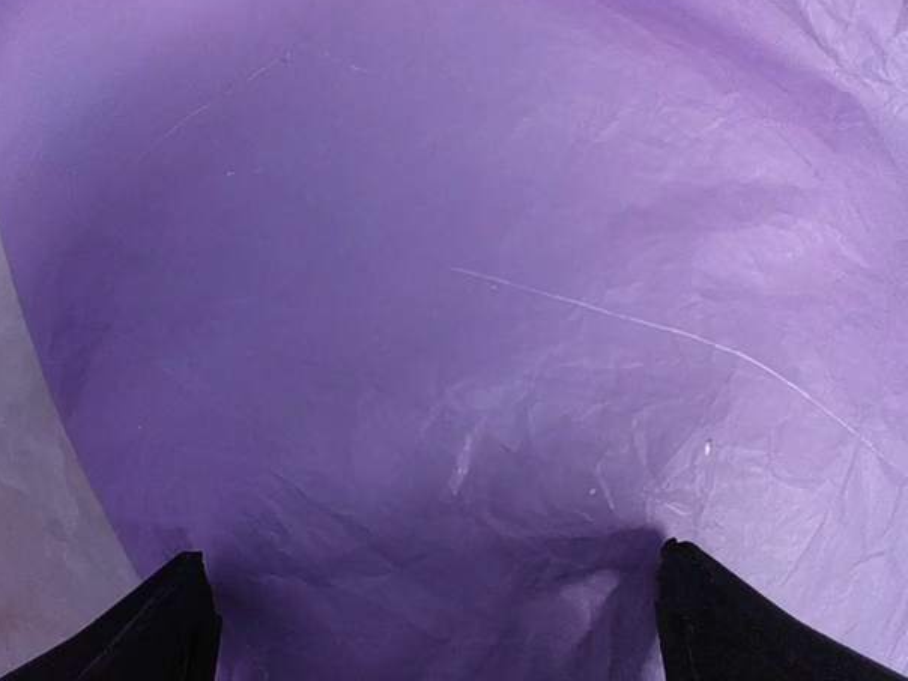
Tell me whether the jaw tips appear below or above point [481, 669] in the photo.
The jaw tips appear above point [481, 669] in the photo.
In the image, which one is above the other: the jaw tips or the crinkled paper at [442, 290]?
In the image, the crinkled paper at [442, 290] is above the jaw tips.
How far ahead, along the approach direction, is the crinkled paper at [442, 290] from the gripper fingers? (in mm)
The forward distance from the fingertips along the gripper's axis to the crinkled paper at [442, 290] is 36 millimeters.
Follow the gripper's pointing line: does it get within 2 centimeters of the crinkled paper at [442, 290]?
No.
